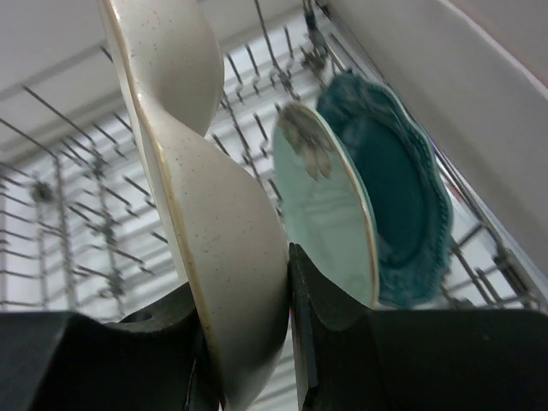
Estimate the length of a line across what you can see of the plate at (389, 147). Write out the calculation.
Actual size ≈ 16.7 cm
Edge pixels: (358, 76), (430, 298)
Size in pixels = √((430 − 358)² + (298 − 76)²) = 233 px
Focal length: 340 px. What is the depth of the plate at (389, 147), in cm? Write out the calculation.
Depth = focal length × actual size ÷ size in pixels = 340 × 16.7 ÷ 233 = 24.4 cm
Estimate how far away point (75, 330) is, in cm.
3.4
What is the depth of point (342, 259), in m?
0.279
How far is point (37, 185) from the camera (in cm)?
51.4
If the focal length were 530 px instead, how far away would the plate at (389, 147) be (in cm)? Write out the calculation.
Depth = focal length × actual size ÷ size in pixels = 530 × 16.7 ÷ 233 = 38.0 cm
